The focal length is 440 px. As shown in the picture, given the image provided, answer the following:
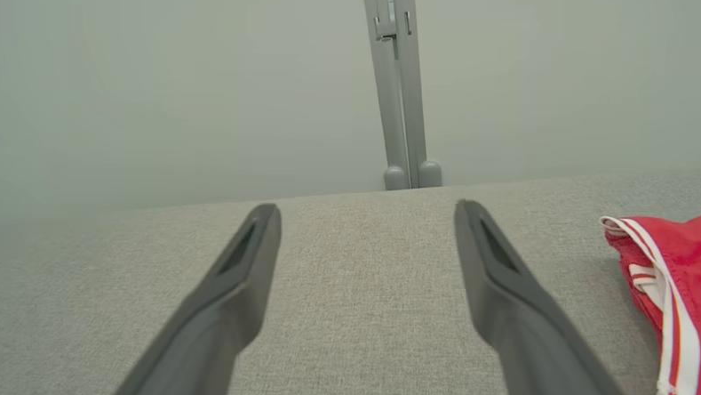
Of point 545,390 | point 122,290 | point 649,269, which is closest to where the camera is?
point 545,390

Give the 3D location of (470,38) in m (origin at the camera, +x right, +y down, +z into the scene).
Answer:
(0.190, -0.251, 0.680)

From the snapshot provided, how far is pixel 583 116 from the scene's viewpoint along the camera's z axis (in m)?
0.72

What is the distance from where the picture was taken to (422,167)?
2.637ft

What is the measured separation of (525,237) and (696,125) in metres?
0.55

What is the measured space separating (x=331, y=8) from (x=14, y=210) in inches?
33.59

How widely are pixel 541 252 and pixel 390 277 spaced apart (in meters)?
0.12

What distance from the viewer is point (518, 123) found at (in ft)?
2.43

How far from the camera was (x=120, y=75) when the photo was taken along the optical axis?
2.540 ft

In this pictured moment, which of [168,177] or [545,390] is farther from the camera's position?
[168,177]

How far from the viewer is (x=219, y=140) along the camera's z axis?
82.1 centimetres

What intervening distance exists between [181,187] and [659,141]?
2.893 ft

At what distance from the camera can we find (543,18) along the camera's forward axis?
0.65 meters

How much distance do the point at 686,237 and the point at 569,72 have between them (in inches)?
19.08

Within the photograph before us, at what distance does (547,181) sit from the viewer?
0.47 m

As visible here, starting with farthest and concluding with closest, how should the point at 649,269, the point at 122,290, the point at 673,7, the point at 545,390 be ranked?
the point at 673,7, the point at 122,290, the point at 649,269, the point at 545,390

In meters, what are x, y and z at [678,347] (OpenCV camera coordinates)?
(0.168, 0.077, 0.223)

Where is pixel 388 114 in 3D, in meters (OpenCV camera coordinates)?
(0.068, -0.145, 0.759)

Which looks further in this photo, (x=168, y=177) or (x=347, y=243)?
(x=168, y=177)

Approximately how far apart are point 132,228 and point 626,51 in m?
0.74

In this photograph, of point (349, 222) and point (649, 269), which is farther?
point (349, 222)

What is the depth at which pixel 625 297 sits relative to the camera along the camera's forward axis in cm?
30.3

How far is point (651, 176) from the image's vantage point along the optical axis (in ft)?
1.48
